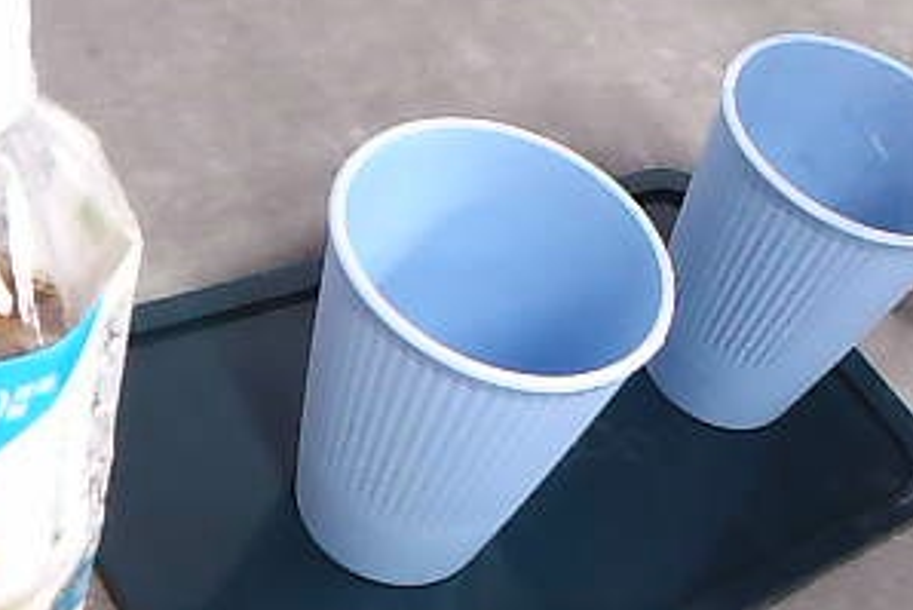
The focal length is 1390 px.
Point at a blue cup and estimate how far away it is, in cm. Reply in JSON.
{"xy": [841, 176], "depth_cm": 44.2}
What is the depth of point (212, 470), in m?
0.389
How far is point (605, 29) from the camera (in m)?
0.589
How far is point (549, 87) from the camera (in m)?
0.553
